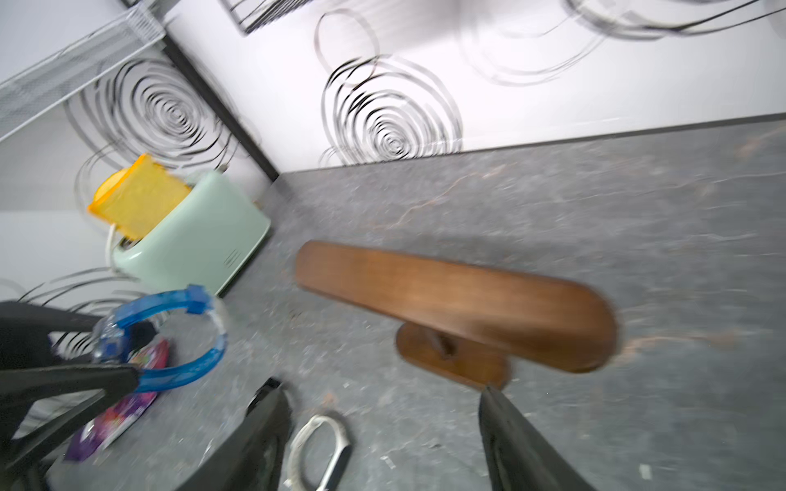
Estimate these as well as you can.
Distance from the claw tips to the dark brown wooden stand @ [457, 359] is estimated at 214 millimeters.
